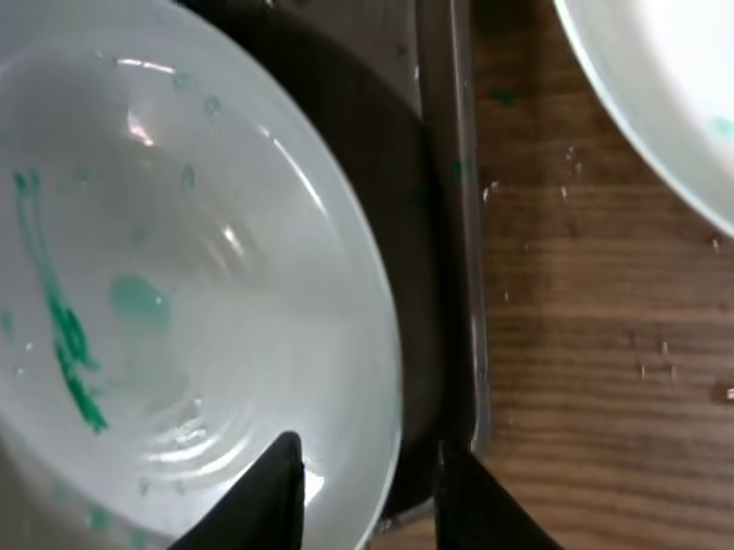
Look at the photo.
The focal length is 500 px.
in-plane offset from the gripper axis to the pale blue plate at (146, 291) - Left: 7 cm; up: 1 cm.
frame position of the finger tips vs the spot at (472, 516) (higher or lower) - Higher.
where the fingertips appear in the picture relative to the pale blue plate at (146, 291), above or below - Below.
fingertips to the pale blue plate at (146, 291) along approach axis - 6 cm.
